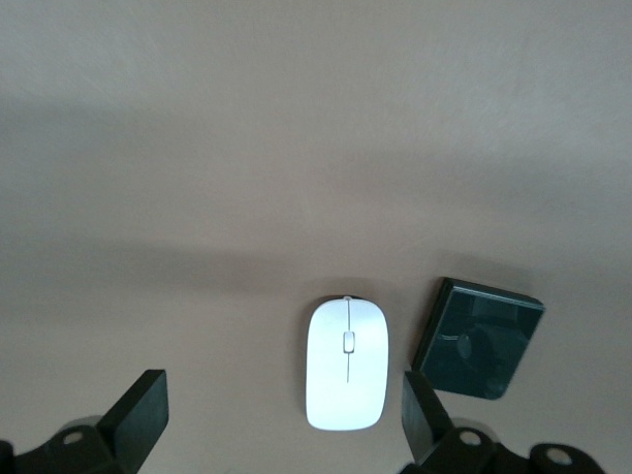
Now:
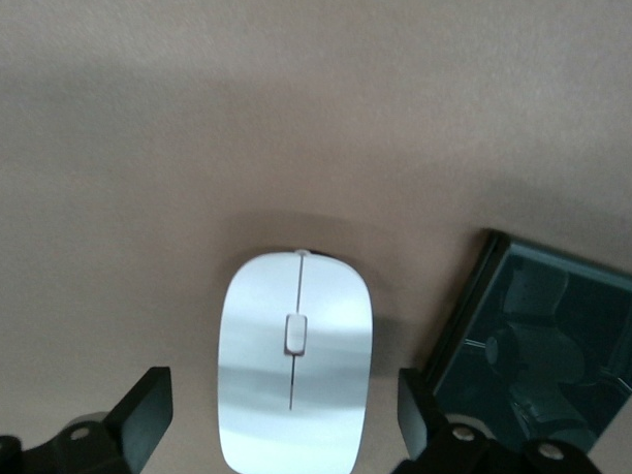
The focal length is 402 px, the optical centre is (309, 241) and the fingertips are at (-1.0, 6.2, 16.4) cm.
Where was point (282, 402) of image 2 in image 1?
[342, 379]
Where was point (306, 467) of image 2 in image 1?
[356, 415]
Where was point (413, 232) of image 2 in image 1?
[404, 282]
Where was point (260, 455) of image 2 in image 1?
[332, 410]
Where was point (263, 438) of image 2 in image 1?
[333, 400]
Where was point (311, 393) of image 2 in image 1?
[357, 373]
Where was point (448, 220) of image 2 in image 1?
[421, 274]
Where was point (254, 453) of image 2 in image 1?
[326, 411]
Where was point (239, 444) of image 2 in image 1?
[318, 405]
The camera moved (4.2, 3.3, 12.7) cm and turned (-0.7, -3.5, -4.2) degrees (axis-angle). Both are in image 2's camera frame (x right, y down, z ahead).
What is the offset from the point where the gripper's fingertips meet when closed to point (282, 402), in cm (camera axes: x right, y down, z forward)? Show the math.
Match in image 1: (342, 379)
Lens distortion: small
Corrected for the turn = (342, 379) rotated by (0.7, 3.5, 4.2) degrees = (357, 377)
Disparity in x = 357 - 282 = 75 px
Pixels from centre = 357 - 309 = 48 px
Depth = (focal length * move right - pixels from centre * move ahead) / disparity = (402 * 4.2 - 48 * 12.7) / 75 = (1688.4 - 609.6) / 75 = 1078.8 / 75 = 14.4 cm
Right of the camera = (x - centre x) * depth / focal length = (282 - 309) * 14.4 / 402 = -1.0 cm
Down from the camera = (y - centre y) * depth / focal length = (402 - 241) * 14.4 / 402 = 5.8 cm
From the fingertips = (right, down, depth) - fingertips = (-1.0, 5.8, 14.4) - (-1.0, 6.2, 16.4) = (0.0, -0.4, -2.0) cm
Would the fingertips close on that exact spot? yes
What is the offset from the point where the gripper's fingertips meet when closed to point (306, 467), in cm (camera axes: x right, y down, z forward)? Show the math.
Match in image 1: (356, 415)
Lens distortion: small
Corrected for the turn = (356, 415) rotated by (0.7, 3.5, 4.2) degrees = (368, 414)
Disparity in x = 368 - 306 = 62 px
Pixels from centre = 368 - 309 = 59 px
Depth = (focal length * move right - pixels from centre * move ahead) / disparity = (402 * 4.2 - 59 * 12.7) / 62 = (1688.4 - 749.3) / 62 = 939.1 / 62 = 15.1 cm
Right of the camera = (x - centre x) * depth / focal length = (306 - 309) * 15.1 / 402 = -0.1 cm
Down from the camera = (y - centre y) * depth / focal length = (467 - 241) * 15.1 / 402 = 8.5 cm
From the fingertips = (right, down, depth) - fingertips = (-0.1, 8.5, 15.1) - (-1.0, 6.2, 16.4) = (0.9, 2.3, -1.3) cm
Would the fingertips close on that exact spot? no
